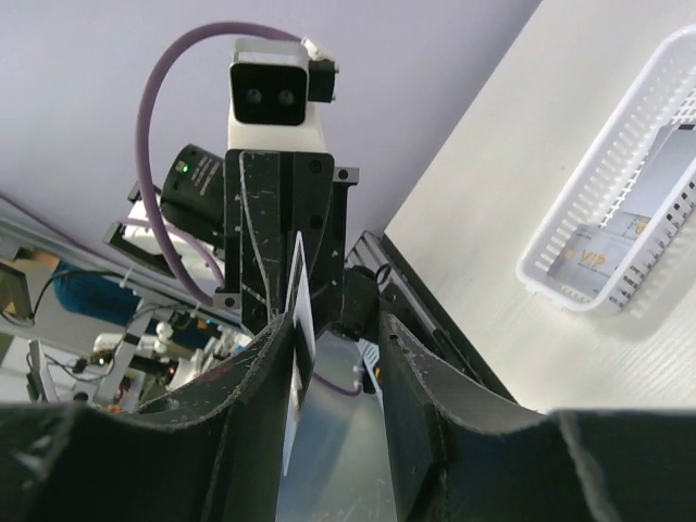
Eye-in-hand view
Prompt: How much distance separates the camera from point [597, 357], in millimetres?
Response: 358

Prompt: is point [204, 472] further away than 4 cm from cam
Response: Yes

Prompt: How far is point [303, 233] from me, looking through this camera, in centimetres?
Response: 22.3

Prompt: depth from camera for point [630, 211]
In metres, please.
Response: 0.382

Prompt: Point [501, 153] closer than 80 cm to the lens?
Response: Yes

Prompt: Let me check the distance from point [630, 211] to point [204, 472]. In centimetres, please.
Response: 43.4

